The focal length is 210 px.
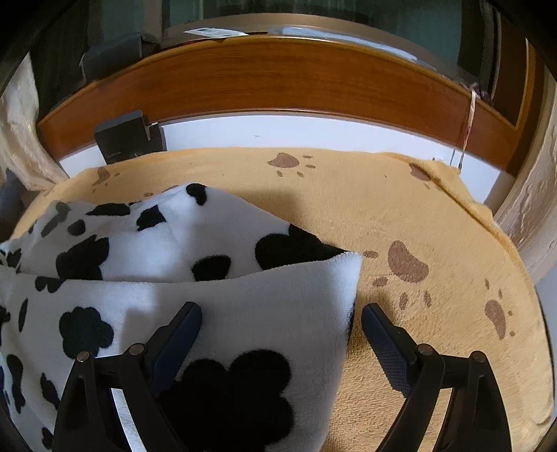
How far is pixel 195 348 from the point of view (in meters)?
0.094

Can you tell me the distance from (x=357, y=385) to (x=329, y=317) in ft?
0.163

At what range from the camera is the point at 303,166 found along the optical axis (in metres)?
0.244

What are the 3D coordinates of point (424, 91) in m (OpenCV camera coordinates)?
(0.208, -0.221, 0.196)

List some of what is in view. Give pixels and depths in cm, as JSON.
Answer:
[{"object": "black box", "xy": [128, 137], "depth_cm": 23.1}, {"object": "garment", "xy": [243, 313], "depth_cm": 10.4}, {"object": "bare blanket", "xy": [417, 216], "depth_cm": 19.5}, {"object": "wooden bed board", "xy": [278, 83], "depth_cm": 21.4}]

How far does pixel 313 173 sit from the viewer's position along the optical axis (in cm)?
23.5

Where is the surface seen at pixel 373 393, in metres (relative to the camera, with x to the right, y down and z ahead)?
(0.055, 0.087, 0.095)

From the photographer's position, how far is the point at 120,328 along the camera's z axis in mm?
98

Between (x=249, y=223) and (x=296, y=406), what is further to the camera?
(x=249, y=223)

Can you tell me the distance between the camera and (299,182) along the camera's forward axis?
0.725ft

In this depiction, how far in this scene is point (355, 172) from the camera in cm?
24.0

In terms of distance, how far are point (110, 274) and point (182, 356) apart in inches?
3.70

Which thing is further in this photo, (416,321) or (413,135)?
(413,135)

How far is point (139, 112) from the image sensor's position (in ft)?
0.692

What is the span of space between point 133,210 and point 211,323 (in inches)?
5.92

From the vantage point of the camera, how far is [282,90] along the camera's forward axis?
22.3 centimetres

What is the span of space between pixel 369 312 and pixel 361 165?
0.713 feet

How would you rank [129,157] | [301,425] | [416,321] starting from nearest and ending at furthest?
[301,425] < [416,321] < [129,157]
